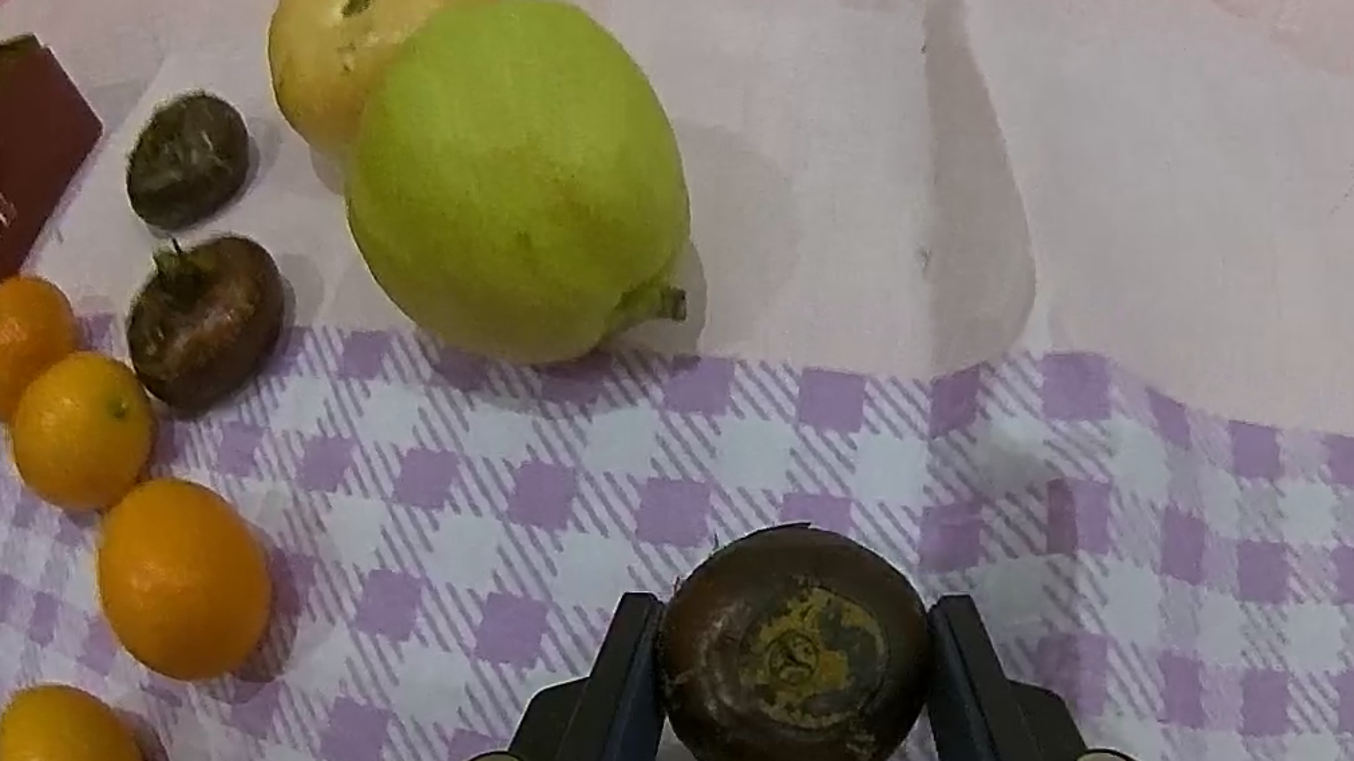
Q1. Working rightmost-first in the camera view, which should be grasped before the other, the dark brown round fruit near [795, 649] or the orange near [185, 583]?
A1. the dark brown round fruit

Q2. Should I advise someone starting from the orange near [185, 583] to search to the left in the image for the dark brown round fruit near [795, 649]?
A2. no

